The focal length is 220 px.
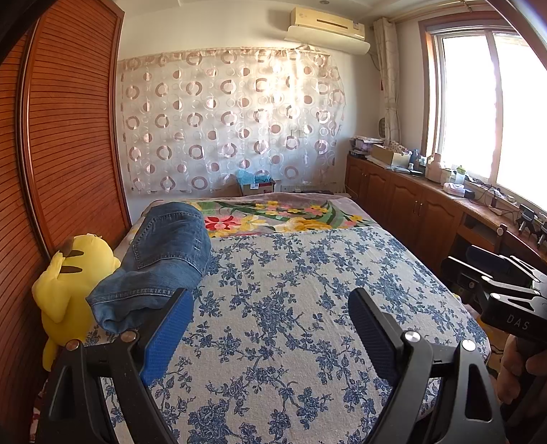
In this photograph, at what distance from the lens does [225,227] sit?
113.7 centimetres

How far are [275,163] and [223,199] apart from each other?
853 mm

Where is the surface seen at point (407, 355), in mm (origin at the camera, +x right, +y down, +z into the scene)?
(49, 47, 58)

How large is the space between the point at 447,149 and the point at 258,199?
1690 mm

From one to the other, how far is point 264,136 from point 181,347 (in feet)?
6.577

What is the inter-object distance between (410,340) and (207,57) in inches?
87.73

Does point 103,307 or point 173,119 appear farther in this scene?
point 173,119

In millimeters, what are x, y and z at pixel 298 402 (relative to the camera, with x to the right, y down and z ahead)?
(29, 199, 186)

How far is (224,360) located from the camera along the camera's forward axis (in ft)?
0.767

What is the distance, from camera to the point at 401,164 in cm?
162.9

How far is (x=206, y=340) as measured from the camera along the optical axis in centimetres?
26.0

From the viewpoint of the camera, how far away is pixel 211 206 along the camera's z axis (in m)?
1.344

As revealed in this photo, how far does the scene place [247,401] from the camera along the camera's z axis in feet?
0.607

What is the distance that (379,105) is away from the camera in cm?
202.4

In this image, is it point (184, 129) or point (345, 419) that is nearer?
point (345, 419)

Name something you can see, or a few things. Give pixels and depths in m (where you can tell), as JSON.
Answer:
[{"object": "bright floral blanket", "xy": [283, 215], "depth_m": 1.299}, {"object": "yellow plush toy", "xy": [68, 291]}, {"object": "window", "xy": [491, 111]}, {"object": "blue-flowered sheet", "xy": [312, 280], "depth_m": 0.390}, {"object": "pants", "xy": [161, 258], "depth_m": 0.308}, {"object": "slatted wooden wardrobe", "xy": [71, 136]}]

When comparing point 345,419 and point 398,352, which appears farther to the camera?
point 345,419

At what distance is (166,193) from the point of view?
1.975m
